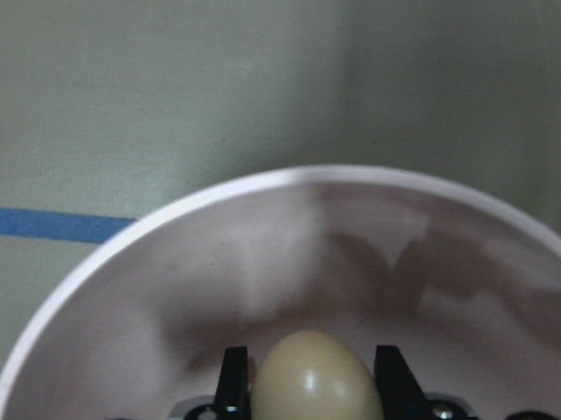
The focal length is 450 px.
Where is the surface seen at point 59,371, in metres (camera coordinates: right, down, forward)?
(-0.070, 0.051, 0.140)

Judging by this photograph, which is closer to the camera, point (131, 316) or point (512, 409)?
point (131, 316)

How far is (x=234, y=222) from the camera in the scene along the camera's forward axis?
0.142 metres

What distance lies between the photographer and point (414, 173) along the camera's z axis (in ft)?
0.516

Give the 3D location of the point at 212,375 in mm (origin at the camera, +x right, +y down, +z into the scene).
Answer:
(-24, 58, 155)

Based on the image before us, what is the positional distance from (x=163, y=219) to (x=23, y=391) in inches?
3.09

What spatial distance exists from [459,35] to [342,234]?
0.079 metres

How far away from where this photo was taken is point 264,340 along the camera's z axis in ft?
0.512

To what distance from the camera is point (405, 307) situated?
0.511 feet

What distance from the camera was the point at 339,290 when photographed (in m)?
0.154

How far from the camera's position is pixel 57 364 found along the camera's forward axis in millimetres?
141

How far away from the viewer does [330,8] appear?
151mm

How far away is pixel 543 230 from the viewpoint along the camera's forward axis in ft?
0.524

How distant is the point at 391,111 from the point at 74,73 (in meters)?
0.109

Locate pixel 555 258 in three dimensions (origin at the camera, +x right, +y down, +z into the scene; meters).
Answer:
(0.097, 0.017, 0.158)

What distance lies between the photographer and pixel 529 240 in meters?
0.158

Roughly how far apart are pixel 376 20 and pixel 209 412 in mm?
132

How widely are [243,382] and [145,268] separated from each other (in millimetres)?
46
